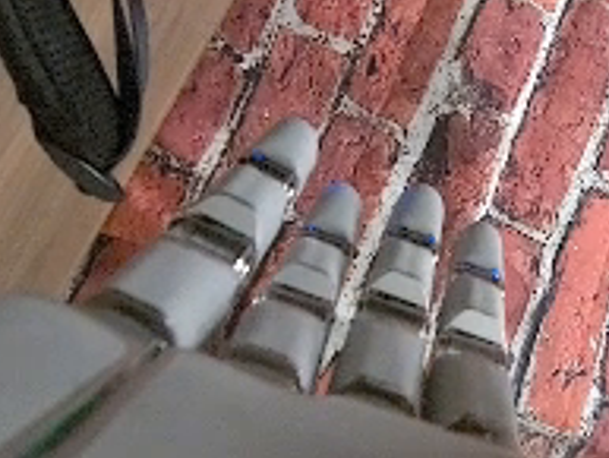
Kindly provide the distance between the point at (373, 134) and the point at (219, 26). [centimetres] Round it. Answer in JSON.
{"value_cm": 14}
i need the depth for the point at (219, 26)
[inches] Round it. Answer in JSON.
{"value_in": 23}
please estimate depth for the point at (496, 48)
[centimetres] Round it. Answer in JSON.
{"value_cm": 55}
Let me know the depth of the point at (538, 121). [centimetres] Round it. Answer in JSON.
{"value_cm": 55}
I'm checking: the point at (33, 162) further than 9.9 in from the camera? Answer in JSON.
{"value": true}
